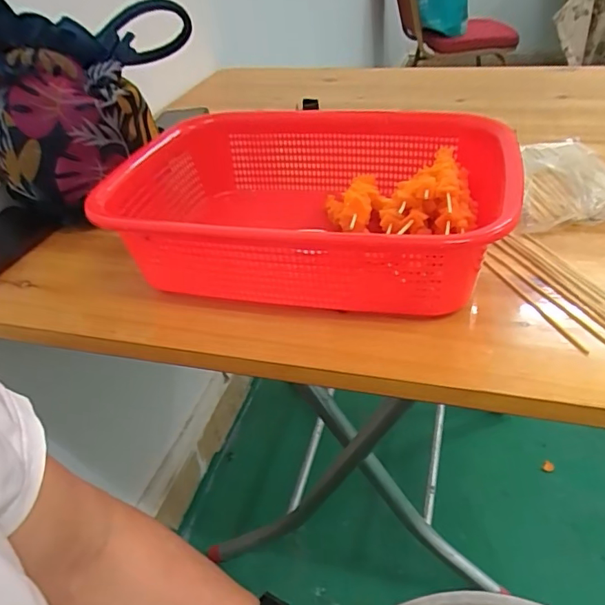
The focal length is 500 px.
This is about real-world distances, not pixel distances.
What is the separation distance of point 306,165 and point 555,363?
0.345 m

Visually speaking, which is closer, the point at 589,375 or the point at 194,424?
the point at 589,375

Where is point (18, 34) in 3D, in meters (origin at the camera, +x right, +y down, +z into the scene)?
(-0.268, -0.252, 0.511)

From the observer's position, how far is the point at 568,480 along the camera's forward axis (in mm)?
1005

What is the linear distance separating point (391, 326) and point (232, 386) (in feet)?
2.785

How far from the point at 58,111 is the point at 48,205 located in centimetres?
9.9

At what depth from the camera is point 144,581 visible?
306mm

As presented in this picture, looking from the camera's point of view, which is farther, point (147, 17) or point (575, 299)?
point (147, 17)

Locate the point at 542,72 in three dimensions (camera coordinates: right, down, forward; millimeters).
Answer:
(399, -379, 839)

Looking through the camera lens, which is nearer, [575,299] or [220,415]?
[575,299]

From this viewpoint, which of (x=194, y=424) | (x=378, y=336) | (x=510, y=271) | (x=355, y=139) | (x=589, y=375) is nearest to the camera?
(x=589, y=375)

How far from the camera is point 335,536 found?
96.9 centimetres

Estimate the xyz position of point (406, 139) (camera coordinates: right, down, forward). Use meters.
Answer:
(0.103, -0.160, 0.501)

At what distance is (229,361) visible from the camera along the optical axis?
37.8 centimetres

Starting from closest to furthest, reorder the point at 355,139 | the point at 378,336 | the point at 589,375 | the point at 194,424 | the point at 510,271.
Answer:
the point at 589,375, the point at 378,336, the point at 510,271, the point at 355,139, the point at 194,424

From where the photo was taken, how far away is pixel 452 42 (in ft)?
7.008

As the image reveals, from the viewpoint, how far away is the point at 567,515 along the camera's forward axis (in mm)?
957

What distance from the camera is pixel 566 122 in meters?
0.667

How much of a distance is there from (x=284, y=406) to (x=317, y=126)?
849mm

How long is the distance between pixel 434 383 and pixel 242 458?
36.27 inches

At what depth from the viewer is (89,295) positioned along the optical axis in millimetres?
457

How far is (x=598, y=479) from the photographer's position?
3.261 feet

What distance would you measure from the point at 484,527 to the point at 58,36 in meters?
1.060
